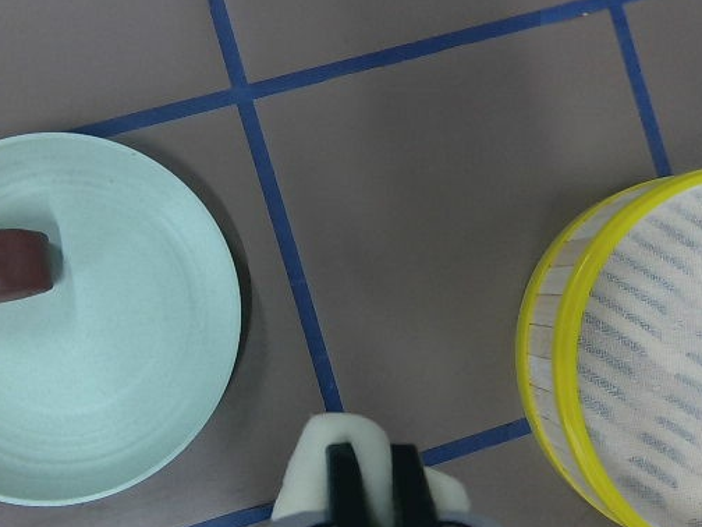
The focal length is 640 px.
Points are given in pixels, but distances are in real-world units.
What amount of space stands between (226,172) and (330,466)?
26.2cm

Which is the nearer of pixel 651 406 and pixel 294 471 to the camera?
pixel 294 471

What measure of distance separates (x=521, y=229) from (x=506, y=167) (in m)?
0.039

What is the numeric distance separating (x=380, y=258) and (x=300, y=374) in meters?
0.084

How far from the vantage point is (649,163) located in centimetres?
41.4

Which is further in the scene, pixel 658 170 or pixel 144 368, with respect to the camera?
pixel 658 170

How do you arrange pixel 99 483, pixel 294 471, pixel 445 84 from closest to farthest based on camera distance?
pixel 294 471 → pixel 99 483 → pixel 445 84

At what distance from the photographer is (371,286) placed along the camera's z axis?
15.27 inches

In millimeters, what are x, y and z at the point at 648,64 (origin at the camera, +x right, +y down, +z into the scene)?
(190, -127, 416)

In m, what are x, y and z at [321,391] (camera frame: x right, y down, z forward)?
(-0.018, 0.075, 0.381)

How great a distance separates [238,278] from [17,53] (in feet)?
0.607

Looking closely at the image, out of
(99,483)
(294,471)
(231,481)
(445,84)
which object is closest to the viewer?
(294,471)

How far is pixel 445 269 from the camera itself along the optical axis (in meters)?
0.394

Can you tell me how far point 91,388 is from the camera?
36.3 centimetres

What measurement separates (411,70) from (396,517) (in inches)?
12.26

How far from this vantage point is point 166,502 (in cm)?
36.8

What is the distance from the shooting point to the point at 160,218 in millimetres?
368

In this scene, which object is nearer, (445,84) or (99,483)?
(99,483)

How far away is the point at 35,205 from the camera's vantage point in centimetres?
36.2

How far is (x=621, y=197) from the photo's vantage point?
15.05 inches

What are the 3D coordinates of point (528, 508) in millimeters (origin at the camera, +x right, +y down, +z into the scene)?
(106, 147, 394)

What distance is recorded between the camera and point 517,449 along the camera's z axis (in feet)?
1.296

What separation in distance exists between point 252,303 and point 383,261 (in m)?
0.082
